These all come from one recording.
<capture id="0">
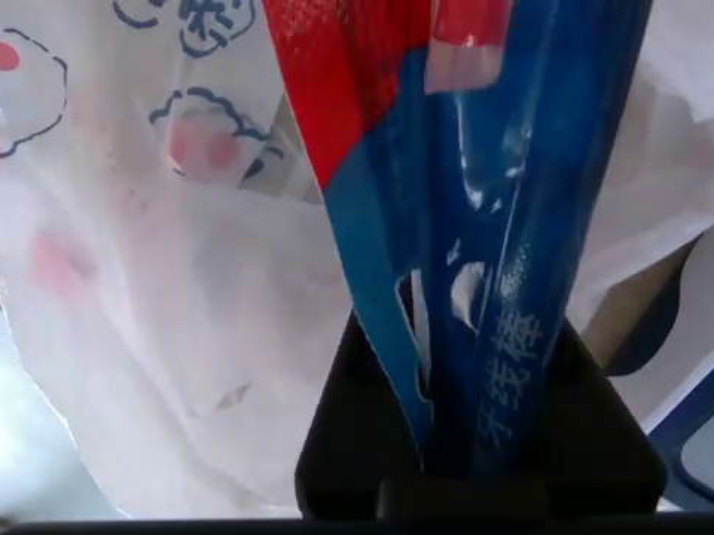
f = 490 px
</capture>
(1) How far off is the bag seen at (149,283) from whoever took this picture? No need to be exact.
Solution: ~196 millimeters
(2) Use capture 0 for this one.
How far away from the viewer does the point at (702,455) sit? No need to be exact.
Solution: ~140 millimeters
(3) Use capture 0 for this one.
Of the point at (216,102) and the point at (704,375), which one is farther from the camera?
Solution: The point at (216,102)
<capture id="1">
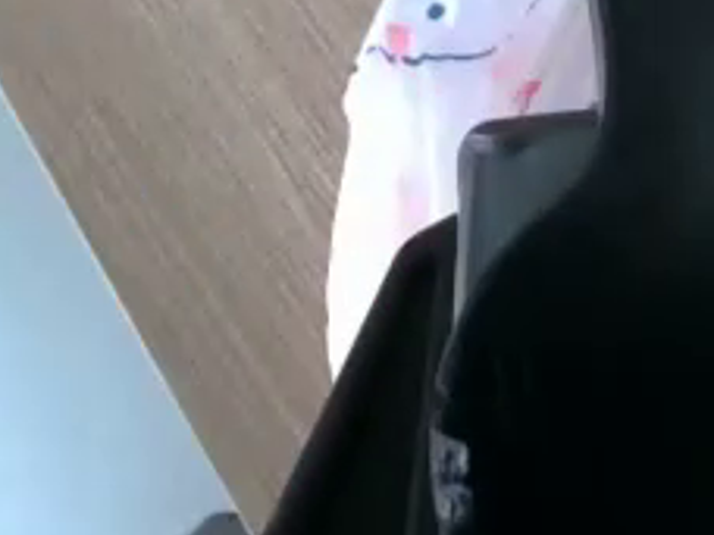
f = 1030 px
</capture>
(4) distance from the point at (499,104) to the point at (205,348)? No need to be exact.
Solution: ~130 millimeters
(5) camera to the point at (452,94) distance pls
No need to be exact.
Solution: ~244 millimeters
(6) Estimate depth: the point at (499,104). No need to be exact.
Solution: ~252 millimeters
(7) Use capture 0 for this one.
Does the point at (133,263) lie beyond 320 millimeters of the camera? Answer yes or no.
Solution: No
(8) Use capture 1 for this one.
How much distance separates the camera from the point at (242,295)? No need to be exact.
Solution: ~331 millimeters
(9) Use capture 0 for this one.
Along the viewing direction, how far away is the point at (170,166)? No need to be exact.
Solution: ~201 millimeters
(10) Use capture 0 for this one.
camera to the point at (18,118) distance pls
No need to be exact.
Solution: ~177 millimeters
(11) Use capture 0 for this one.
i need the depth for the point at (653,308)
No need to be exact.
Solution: ~189 millimeters
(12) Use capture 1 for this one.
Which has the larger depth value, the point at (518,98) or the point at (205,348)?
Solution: The point at (205,348)
